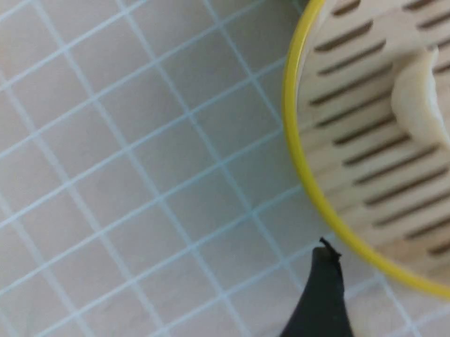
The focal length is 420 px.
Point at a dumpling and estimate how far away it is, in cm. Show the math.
Location: (415, 106)
Opposite edges: (410, 57), (426, 144)
Apparent size = √((426 − 410)² + (144 − 57)²) = 88 px
True size ≈ 4.7 cm
Distance = focal length × true size ÷ apparent size = 420 × 4.7 ÷ 88 = 22.4 cm
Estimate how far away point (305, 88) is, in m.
0.230
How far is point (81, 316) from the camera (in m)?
0.275
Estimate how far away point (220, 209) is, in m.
0.267
